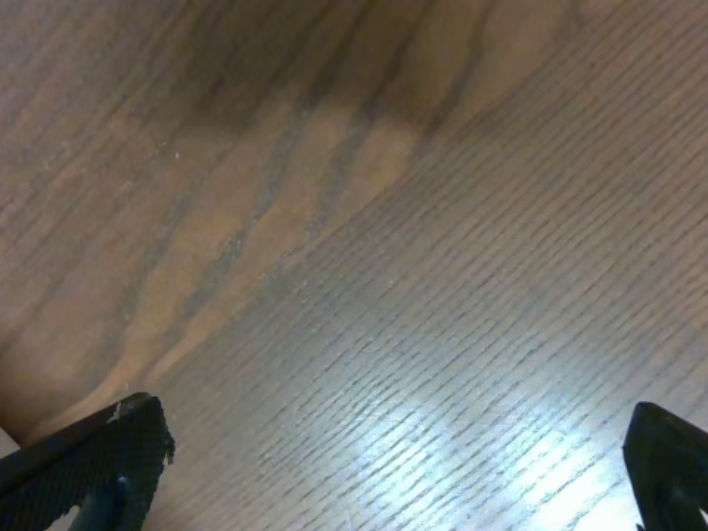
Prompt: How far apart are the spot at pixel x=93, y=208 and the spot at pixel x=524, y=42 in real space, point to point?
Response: 0.175 meters

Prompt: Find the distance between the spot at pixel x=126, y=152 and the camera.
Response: 0.190 meters

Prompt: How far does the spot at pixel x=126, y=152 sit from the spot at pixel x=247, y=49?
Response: 0.061 meters

